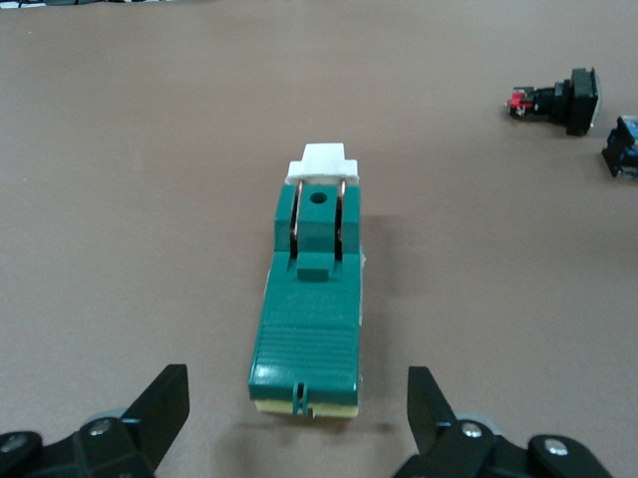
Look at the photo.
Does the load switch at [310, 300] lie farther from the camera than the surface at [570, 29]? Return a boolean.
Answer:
false
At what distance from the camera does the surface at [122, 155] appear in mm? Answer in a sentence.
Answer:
The distance from the camera to the surface at [122, 155] is 313 millimeters.
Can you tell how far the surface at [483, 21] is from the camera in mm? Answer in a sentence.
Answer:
From the lens, the surface at [483, 21] is about 490 millimeters away.
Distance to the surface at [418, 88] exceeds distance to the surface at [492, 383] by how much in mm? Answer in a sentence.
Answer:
In this image, the surface at [418, 88] is behind the surface at [492, 383] by roughly 199 millimeters.
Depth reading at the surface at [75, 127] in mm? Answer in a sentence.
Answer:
Looking through the camera, the surface at [75, 127] is about 347 millimeters away.
